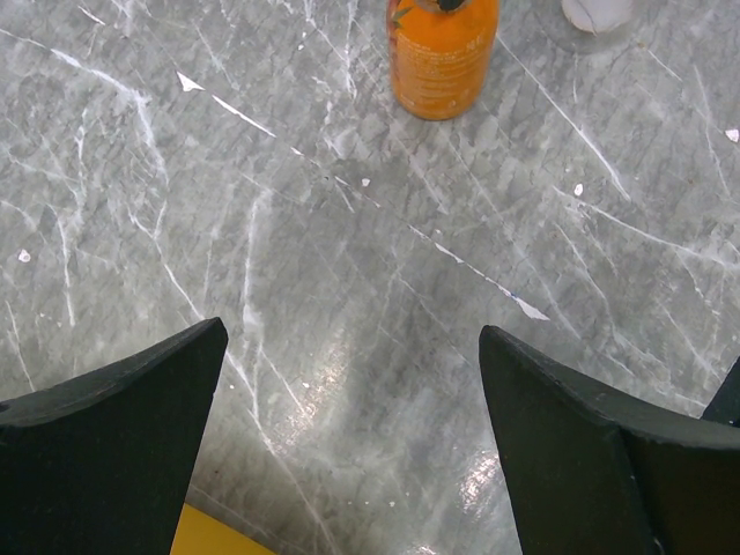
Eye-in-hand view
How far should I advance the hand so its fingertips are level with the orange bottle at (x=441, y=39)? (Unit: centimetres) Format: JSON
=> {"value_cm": 17.2}
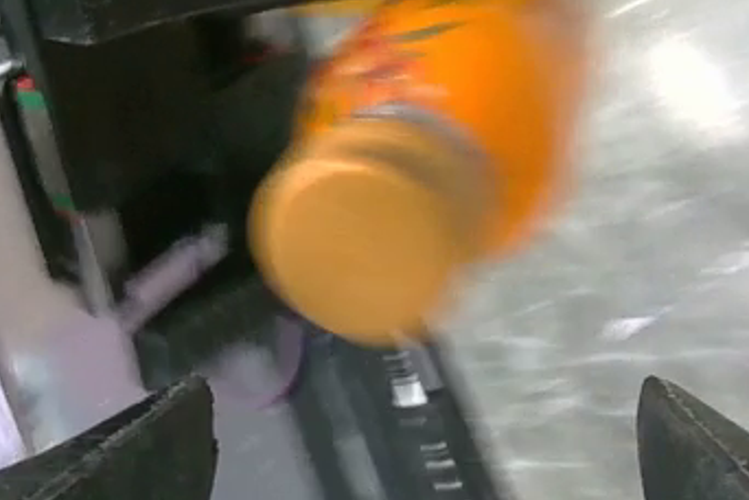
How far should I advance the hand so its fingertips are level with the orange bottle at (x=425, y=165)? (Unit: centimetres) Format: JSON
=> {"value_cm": 4.1}
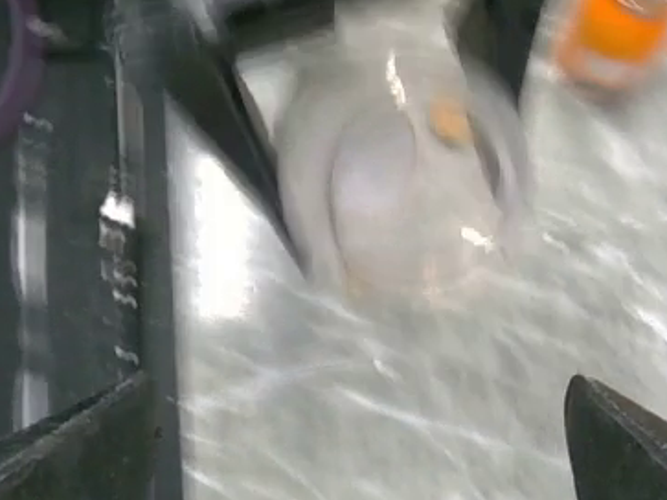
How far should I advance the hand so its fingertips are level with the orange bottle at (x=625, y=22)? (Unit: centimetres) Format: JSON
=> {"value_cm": 31.1}
